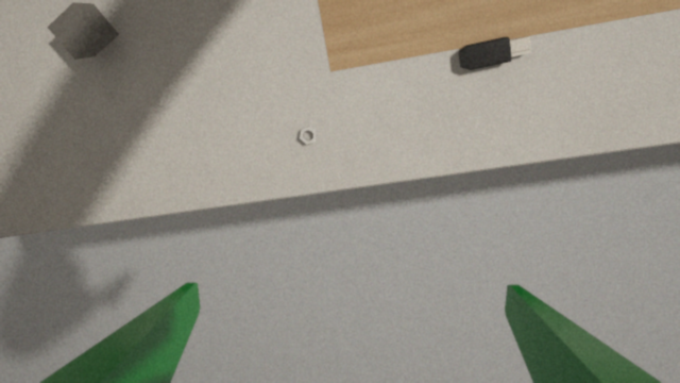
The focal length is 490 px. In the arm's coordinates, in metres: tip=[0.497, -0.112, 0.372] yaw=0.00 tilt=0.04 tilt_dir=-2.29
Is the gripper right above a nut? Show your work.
Nut: at (308, 129)
Spot straight below the gripper: (360, 107)
Error right in the image ≈ -0.042 m
Error up in the image ≈ -0.017 m
Image right, in the arm's axes = (cos(yaw), sin(yaw)) = (cos(0.00), sin(0.00)) = (1.000, 0.000)
Image up, in the arm's axes = (-sin(yaw), cos(yaw)) = (0.000, 1.000)
Move = error right · image right + error up · image up = -0.042 · (1.000, 0.000) + (-0.017) · (0.000, 1.000) = (-0.042, -0.017) m
Goal = tip + move = (0.497, -0.112) + (-0.042, -0.017) = (0.455, -0.129) m
Length of the move = √((-0.042)² + (-0.017)²) = 0.045 m
Lined up (within 0.02 m)? 0.045 ≥ 0.02, so no
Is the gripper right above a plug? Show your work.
Plug: at (492, 52)
Spot straight below the gripper: (360, 107)
Error right in the image ≈ 0.097 m
Error up in the image ≈ 0.043 m
Image right, in the arm's axes = (cos(yaw), sin(yaw)) = (cos(0.00), sin(0.00)) = (1.000, 0.000)
Image up, in the arm's axes = (-sin(yaw), cos(yaw)) = (0.000, 1.000)
Move = error right · image right + error up · image up = 0.097 · (1.000, 0.000) + 0.043 · (0.000, 1.000) = (0.097, 0.043) m
Goal = tip + move = (0.497, -0.112) + (0.097, 0.043) = (0.594, -0.069) m
Length of the move = √(0.097² + 0.043²) = 0.106 m
Lined up (within 0.02 m)? 0.106 ≥ 0.02, so no
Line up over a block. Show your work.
Block: at (83, 30)
Spot straight below the gripper: (360, 107)
Error right in the image ≈ -0.203 m
Error up in the image ≈ 0.060 m
Image right, in the arm's axes = (cos(yaw), sin(yaw)) = (cos(0.00), sin(0.00)) = (1.000, 0.000)
Image up, in the arm's axes = (-sin(yaw), cos(yaw)) = (0.000, 1.000)
Move = error right · image right + error up · image up = -0.203 · (1.000, 0.000) + 0.060 · (0.000, 1.000) = (-0.203, 0.060) m
Goal = tip + move = (0.497, -0.112) + (-0.203, 0.060) = (0.294, -0.052) m
Length of the move = √((-0.203)² + 0.060²) = 0.212 m
Lined up before the move (within 0.02 m)? 0.212 ≥ 0.02, so no
